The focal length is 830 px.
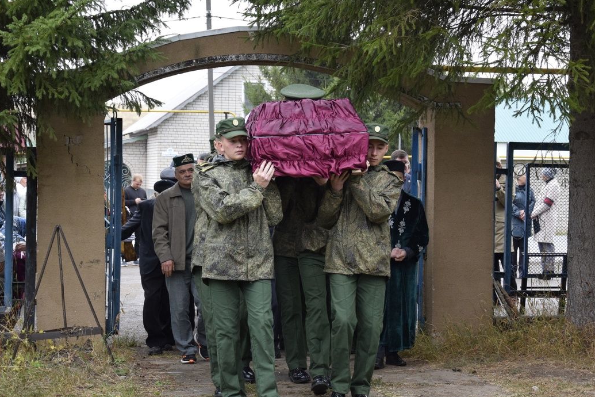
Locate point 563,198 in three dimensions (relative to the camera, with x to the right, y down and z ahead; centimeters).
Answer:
(271, 0, 842)

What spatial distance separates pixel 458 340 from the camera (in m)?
7.72

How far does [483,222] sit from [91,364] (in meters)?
3.92

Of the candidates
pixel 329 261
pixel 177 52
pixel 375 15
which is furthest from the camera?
pixel 177 52

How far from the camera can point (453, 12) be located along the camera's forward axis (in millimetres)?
6720

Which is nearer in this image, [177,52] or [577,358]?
[577,358]

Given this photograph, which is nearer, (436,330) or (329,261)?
(329,261)

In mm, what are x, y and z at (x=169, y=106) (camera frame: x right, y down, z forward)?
(-5065, -3647, 32919)

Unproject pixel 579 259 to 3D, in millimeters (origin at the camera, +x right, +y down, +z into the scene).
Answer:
(2416, 524, 7058)

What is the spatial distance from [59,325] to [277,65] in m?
3.31

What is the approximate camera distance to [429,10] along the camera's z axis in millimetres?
6596

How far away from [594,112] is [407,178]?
8.57ft

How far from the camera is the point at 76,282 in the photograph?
25.9 feet

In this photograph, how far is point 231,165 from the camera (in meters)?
5.52

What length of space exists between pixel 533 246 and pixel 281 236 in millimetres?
3292

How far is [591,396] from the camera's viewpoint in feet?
18.7

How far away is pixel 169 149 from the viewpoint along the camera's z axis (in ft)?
103

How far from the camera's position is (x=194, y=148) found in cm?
3193

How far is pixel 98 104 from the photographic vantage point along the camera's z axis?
725 cm

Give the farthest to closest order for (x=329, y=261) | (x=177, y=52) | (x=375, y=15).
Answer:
1. (x=177, y=52)
2. (x=375, y=15)
3. (x=329, y=261)

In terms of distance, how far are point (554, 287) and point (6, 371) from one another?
5.22m

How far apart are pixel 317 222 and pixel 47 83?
8.60ft

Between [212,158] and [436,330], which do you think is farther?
[436,330]
